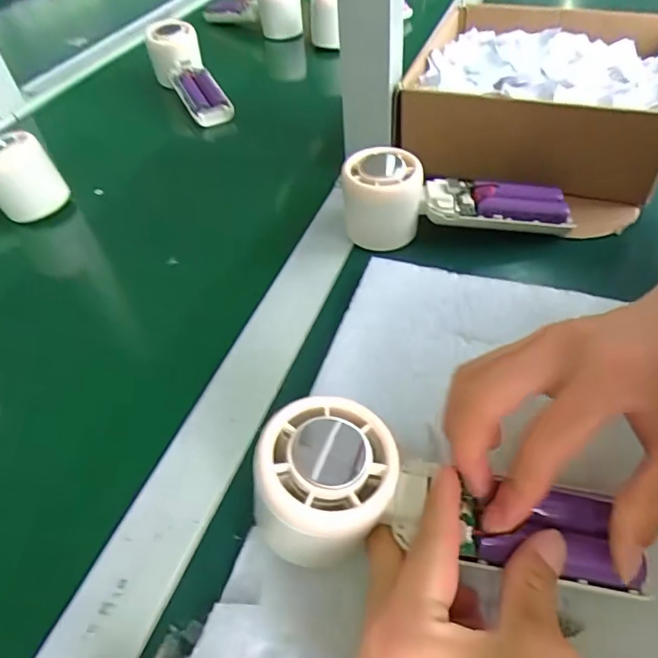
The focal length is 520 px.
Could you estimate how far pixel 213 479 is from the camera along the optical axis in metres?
0.272

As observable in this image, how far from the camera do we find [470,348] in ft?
1.002

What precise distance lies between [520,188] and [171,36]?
1.455 feet

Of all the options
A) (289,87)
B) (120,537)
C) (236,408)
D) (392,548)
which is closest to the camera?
(392,548)

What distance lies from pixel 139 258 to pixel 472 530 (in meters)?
0.489

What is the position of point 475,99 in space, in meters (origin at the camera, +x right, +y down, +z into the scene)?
(0.109, -0.170, 0.383)

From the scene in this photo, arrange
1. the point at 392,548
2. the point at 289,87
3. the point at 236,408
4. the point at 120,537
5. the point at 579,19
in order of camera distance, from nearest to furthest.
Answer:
the point at 392,548, the point at 120,537, the point at 236,408, the point at 579,19, the point at 289,87

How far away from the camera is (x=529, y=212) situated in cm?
36.5

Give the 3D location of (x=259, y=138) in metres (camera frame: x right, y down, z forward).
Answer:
(-0.080, -0.218, 0.596)

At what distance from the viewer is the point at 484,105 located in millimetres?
384

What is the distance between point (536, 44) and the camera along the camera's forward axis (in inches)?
17.02

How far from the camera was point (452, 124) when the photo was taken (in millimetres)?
407

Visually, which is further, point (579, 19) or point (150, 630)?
point (579, 19)

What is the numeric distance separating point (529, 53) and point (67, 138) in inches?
20.99

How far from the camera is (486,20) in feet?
1.645

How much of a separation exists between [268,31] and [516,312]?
23.72 inches

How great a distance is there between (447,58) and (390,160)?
0.141m

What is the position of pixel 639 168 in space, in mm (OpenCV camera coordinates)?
(226, -117, 373)

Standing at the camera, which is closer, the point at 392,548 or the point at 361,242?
the point at 392,548

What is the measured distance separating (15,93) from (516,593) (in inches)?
26.93

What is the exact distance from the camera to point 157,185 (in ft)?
1.728

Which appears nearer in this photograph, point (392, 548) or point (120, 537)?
point (392, 548)

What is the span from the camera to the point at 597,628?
20.5 centimetres
